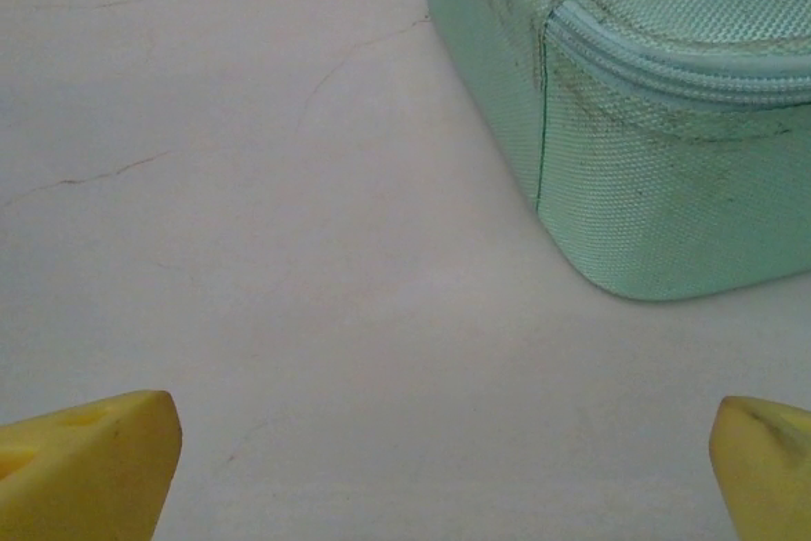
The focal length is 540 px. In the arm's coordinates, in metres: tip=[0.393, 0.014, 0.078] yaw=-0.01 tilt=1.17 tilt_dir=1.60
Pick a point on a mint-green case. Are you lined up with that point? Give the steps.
Mint-green case: pixel (669, 58)
Where the gripper would land if lowered vertically: (467, 510)
Offset right in the picture ~ 0.049 m
Offset up in the picture ~ 0.066 m
Picture right, in the arm's axes = (cos(yaw), sin(yaw)) = (cos(-0.01), sin(-0.01)) = (1.000, -0.010)
Picture up, in the arm's axes = (-sin(yaw), cos(yaw)) = (0.010, 1.000)
Move = offset right * picture right + offset up * picture up = 0.049 * (1.000, -0.010) + 0.066 * (0.010, 1.000) = (0.050, 0.066) m
Target = tip + move = (0.393, 0.014) + (0.050, 0.066) = (0.443, 0.080) m
Distance to move = sqrt(0.050**2 + 0.066**2) = 0.083 m
Lined up (within 0.02 m)? 0.083 >= 0.02, so no
